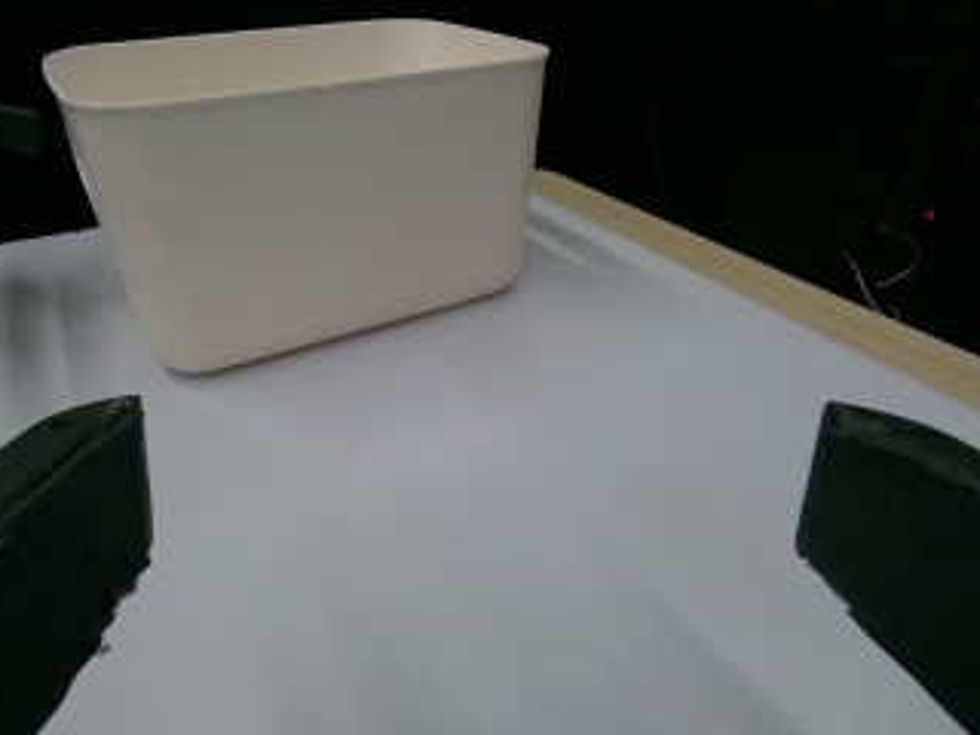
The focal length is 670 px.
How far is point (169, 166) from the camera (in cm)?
29.4
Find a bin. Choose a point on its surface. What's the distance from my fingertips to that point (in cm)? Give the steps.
Where the fingertips would meet: at (458, 418), depth ≈ 11.2 cm
Bin: at (310, 185), depth ≈ 33.1 cm
Forward = object depth − fingertip depth = 33.1 − 11.2 = 21.9 cm
Right of the fingertips ≈ -5.6 cm
Down from the fingertips ≈ -10.0 cm
Total distance = √(forward² + right² + down²) = √(21.9² + (-5.6)² + (-10.0)²) = 24.7 cm
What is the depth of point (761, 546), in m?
0.262
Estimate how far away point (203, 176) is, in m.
0.303
